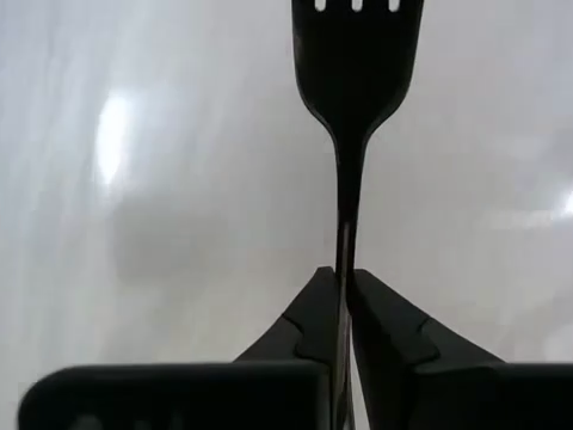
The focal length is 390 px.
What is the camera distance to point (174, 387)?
36mm

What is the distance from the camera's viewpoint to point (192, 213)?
5.81 inches

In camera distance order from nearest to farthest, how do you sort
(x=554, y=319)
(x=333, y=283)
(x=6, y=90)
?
(x=333, y=283) → (x=6, y=90) → (x=554, y=319)

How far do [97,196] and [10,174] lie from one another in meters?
0.027

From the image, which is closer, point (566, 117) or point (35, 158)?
point (35, 158)

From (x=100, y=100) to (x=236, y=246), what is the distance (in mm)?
70

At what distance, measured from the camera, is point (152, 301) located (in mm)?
150

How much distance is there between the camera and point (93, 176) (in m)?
0.139

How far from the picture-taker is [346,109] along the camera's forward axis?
89mm

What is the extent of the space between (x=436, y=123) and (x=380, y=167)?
31mm

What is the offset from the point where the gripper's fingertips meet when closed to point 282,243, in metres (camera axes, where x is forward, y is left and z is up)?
(0.048, 0.018, 0.009)

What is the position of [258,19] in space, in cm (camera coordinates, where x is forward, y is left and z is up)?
(14.1, 1.0, 7.1)

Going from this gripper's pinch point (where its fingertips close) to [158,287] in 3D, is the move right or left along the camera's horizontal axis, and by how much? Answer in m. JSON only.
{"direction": "left", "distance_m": 0.065}

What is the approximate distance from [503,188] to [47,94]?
0.611 feet

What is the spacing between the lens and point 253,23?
141mm

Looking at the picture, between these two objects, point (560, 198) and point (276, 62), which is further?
point (560, 198)

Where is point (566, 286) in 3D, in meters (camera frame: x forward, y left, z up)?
(0.189, -0.144, -0.037)

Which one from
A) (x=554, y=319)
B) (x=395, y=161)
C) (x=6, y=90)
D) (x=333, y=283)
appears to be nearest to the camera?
(x=333, y=283)

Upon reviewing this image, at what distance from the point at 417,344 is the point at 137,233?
0.113 m

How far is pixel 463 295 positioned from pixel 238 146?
12.4cm

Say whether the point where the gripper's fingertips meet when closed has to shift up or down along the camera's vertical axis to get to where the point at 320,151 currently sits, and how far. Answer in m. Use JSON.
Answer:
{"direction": "up", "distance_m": 0.045}

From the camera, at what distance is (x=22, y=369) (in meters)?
0.144

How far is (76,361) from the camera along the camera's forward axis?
14.8cm

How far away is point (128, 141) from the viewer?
0.139 meters

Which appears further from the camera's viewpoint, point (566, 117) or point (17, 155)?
point (566, 117)

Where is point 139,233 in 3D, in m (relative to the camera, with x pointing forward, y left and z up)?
(0.145, 0.054, -0.007)

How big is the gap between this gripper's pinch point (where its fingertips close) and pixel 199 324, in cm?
7.2
